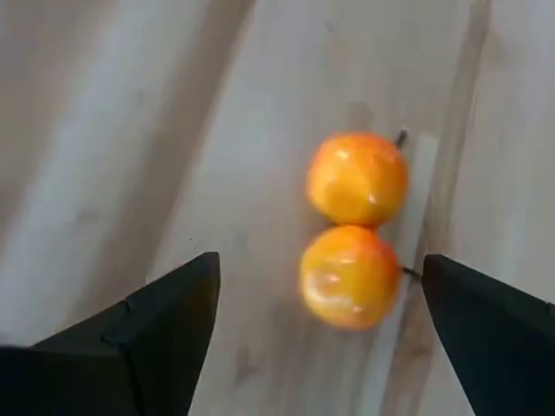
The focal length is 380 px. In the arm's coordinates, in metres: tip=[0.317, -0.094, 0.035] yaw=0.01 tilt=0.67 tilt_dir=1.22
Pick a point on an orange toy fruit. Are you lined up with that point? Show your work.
Orange toy fruit: at (349, 267)
Where the gripper would land if it went straight down: (321, 276)
Error right in the image ≈ 0.007 m
Error up in the image ≈ 0.003 m
Image right, in the arm's axes = (cos(yaw), sin(yaw)) = (cos(0.01), sin(0.01)) = (1.000, 0.010)
Image up, in the arm's axes = (-sin(yaw), cos(yaw)) = (-0.010, 1.000)
Move = error right * image right + error up * image up = 0.007 * (1.000, 0.010) + 0.003 * (-0.010, 1.000) = (0.007, 0.003) m
Goal = tip + move = (0.317, -0.094) + (0.007, 0.003) = (0.324, -0.091) m
Length of the move = sqrt(0.007^2 + 0.003^2) = 0.008 m
Lined up (within 0.02 m)? 0.008 < 0.02, so yes
